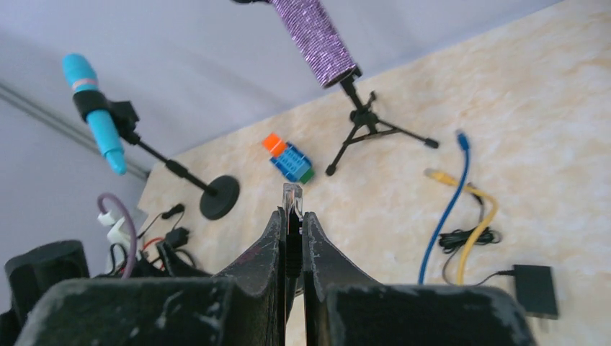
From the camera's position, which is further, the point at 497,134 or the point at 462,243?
the point at 497,134

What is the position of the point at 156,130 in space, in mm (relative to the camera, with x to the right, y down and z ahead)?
(-410, -124, 853)

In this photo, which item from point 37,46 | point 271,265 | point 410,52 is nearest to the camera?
point 271,265

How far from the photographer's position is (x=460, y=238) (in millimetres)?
386

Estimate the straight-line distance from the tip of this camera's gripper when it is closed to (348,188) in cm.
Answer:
39.7

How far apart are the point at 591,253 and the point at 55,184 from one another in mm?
1054

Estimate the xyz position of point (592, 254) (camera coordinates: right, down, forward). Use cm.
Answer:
(30.5, 8.4, 32.7)

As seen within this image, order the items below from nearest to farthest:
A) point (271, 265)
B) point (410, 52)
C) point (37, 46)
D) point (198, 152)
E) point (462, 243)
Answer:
point (271, 265), point (462, 243), point (410, 52), point (37, 46), point (198, 152)

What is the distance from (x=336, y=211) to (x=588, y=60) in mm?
425

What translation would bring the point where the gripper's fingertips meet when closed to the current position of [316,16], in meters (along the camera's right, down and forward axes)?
(0.014, -0.161, 0.126)

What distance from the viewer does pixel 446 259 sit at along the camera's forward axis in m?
0.40

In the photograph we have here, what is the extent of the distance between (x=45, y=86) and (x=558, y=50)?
1.05 m

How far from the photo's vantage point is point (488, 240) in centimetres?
37.7

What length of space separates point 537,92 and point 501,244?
243mm

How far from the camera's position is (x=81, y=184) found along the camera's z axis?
0.84 meters

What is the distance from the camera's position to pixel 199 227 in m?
0.69

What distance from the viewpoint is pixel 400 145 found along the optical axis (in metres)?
0.53

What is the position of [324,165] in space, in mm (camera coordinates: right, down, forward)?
(36, -19, 597)

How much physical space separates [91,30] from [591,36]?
2.890 ft

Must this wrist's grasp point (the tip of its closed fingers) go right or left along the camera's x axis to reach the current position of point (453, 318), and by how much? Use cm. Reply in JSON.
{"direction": "right", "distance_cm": 1.9}

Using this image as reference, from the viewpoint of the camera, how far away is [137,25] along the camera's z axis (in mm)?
616

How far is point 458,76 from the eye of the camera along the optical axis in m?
0.54

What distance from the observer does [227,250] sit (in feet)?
2.01

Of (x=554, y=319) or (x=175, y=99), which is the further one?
(x=175, y=99)

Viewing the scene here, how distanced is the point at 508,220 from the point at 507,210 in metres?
0.01

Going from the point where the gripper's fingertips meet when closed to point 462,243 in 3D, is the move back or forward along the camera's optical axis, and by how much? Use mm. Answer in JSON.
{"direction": "forward", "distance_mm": 239}

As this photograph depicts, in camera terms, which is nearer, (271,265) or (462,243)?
(271,265)
